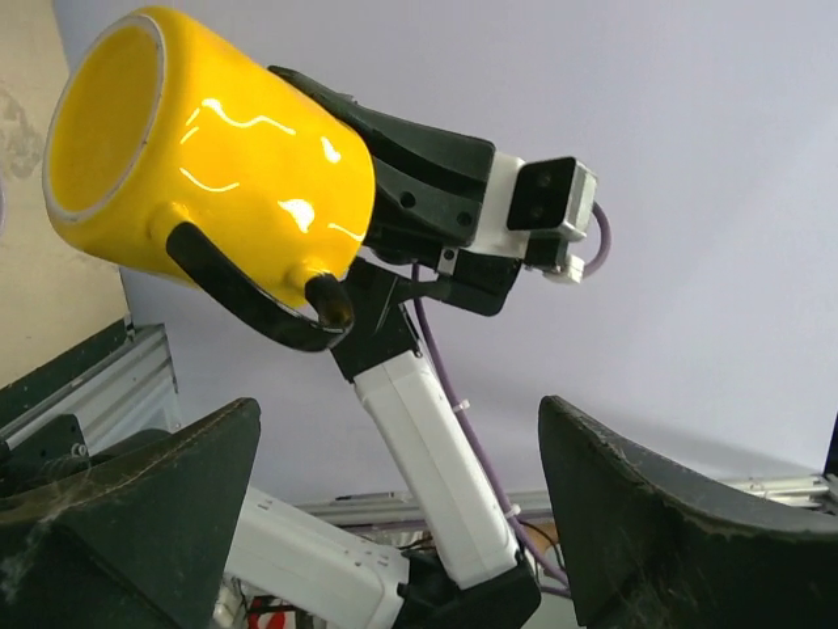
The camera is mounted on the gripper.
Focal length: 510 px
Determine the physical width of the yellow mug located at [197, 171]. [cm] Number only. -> 7.6
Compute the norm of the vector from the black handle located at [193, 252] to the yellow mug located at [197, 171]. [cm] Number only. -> 2.4
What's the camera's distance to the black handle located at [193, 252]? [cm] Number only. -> 14.6
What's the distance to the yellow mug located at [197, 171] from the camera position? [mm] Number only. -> 147
